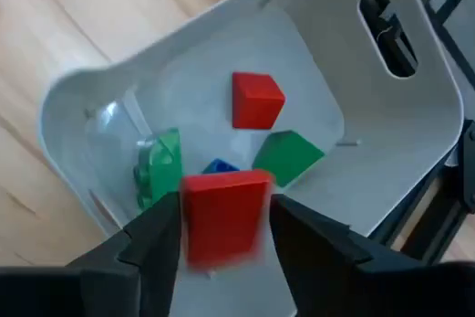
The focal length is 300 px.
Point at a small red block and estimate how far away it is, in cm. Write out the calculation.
Location: (257, 94)
Opposite edges: (258, 74), (258, 129)
Span in the image = 129 − 74 = 55 px
Actual span ≈ 3.9 cm
Distance = focal length × actual span ÷ span in the image = 300 × 3.9 ÷ 55 = 21.3 cm
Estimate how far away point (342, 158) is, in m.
0.216
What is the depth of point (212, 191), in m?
0.100
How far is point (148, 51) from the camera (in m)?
0.192
